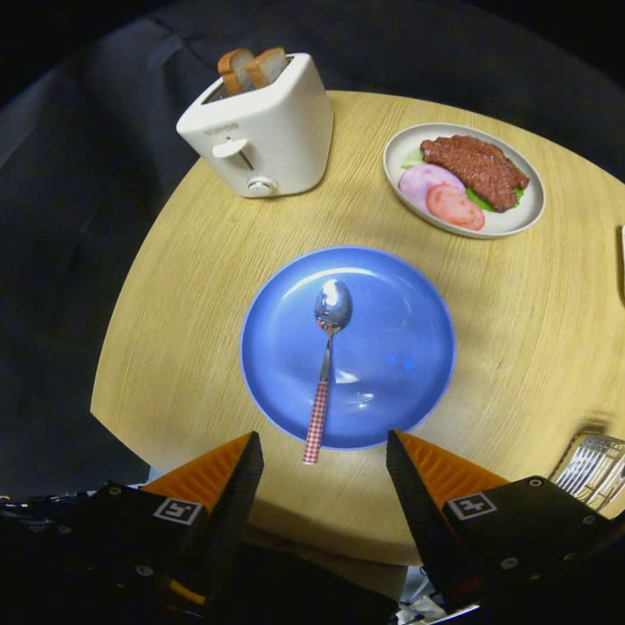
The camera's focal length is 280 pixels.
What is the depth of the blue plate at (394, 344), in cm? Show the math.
Physical span ≈ 20.3 cm
Edges: (240, 348), (455, 348)
Apparent span = 455 - 240 = 215 px
Distance = focal length × physical span / apparent span = 280 × 20.3 / 215 = 26.4 cm
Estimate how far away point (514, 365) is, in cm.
23.9
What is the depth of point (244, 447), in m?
0.12
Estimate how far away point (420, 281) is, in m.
0.25
